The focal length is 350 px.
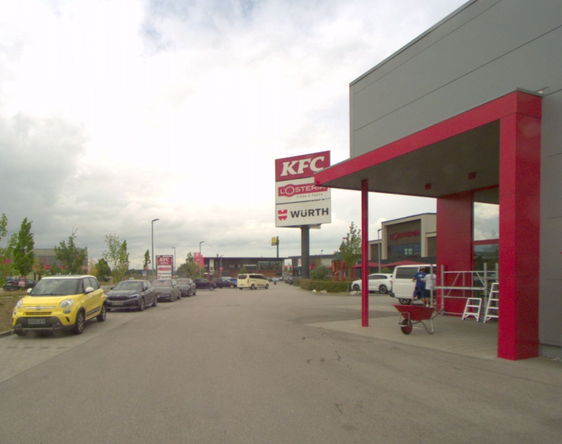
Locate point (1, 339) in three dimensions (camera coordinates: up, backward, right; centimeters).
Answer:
(-298, -734, -732)

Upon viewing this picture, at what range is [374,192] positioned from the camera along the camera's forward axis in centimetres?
1170

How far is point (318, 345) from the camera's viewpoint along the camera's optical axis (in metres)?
7.93

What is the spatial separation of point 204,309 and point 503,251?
1288cm

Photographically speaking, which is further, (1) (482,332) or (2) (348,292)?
(2) (348,292)

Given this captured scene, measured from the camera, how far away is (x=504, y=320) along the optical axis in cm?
642

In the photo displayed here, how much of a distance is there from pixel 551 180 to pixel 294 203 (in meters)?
48.1

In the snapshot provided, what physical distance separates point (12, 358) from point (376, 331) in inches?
361

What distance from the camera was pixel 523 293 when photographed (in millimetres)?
6526

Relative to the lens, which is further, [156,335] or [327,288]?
[327,288]

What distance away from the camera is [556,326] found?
6.46 meters

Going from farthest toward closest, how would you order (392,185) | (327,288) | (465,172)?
(327,288) → (392,185) → (465,172)

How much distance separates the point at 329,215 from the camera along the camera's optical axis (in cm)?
5339

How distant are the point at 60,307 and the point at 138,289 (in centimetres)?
764

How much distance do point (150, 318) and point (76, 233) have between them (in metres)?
11.9

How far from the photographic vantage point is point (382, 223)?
57597 mm

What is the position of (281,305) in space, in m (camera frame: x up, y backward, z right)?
(-4.60, -19.16, -0.10)

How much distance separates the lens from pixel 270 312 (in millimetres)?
15148

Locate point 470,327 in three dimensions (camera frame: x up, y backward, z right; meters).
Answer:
(-3.10, -11.06, 5.18)

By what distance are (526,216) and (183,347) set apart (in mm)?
6630

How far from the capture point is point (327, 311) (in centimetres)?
1551

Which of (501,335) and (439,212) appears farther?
(439,212)

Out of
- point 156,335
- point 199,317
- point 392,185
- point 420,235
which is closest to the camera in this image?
point 156,335
